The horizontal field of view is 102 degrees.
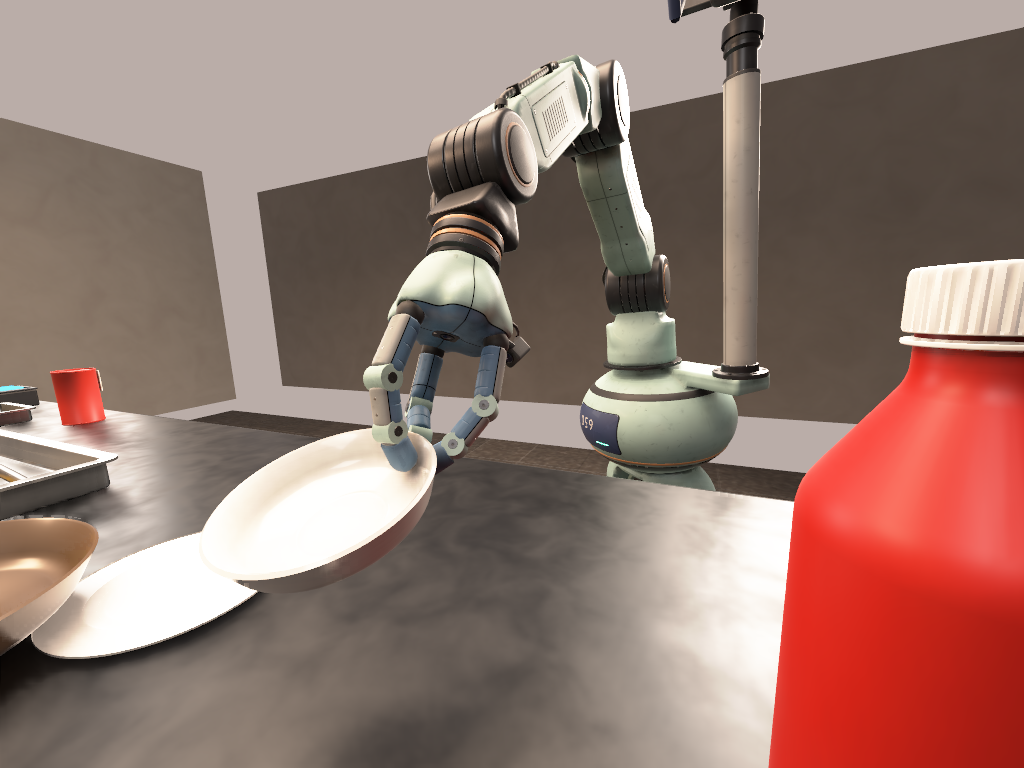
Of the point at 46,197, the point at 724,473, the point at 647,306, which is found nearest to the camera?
the point at 647,306

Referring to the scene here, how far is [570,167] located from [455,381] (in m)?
2.85

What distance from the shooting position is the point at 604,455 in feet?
2.98

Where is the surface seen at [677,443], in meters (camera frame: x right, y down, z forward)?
(0.318, 0.114, 0.794)

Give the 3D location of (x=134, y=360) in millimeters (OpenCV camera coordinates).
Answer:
(-4363, -272, 4773)

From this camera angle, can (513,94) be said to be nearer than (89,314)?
Yes

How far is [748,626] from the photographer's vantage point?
12.34 inches

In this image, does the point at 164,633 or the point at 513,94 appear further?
the point at 513,94

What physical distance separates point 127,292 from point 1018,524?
6.50m

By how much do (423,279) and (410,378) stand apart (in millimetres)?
5616

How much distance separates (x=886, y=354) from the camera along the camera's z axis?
3.59 metres

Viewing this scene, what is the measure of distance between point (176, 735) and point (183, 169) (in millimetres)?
6879

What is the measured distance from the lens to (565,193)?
4452 mm

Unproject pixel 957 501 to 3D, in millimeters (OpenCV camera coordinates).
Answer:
(108, 29, 100)

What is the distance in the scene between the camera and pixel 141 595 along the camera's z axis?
0.36 m

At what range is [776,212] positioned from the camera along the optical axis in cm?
373.1

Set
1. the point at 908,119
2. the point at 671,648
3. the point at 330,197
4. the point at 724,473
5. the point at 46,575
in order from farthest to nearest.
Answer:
the point at 330,197
the point at 908,119
the point at 724,473
the point at 46,575
the point at 671,648

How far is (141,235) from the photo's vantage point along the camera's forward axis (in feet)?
15.69

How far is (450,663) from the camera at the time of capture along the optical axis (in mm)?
289

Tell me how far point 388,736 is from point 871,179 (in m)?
4.81

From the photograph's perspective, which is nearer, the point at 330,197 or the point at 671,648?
the point at 671,648

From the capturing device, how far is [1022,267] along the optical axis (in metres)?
0.10

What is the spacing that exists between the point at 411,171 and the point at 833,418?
5.35 meters
